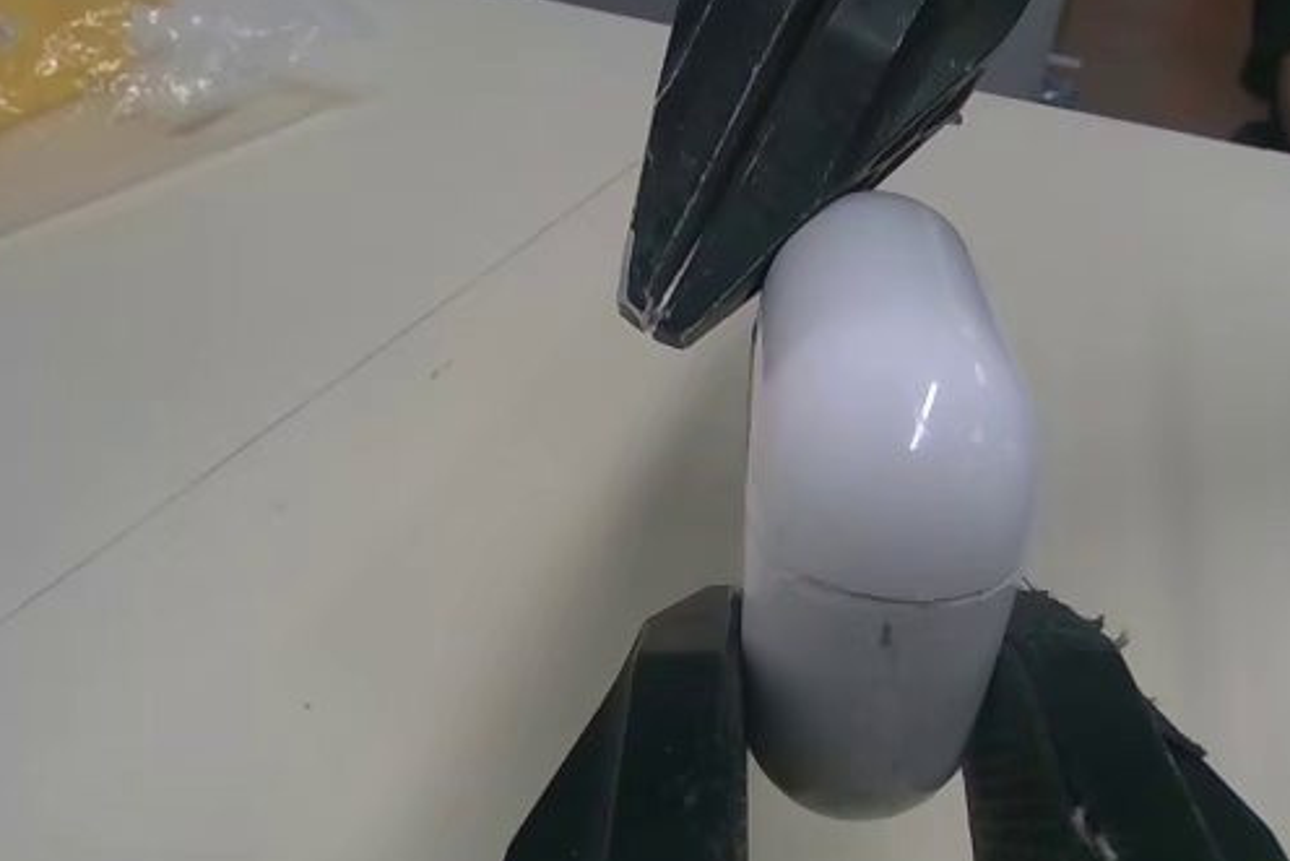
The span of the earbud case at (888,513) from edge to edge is 2cm.
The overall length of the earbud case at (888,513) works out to 5cm.
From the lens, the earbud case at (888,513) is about 7cm away.
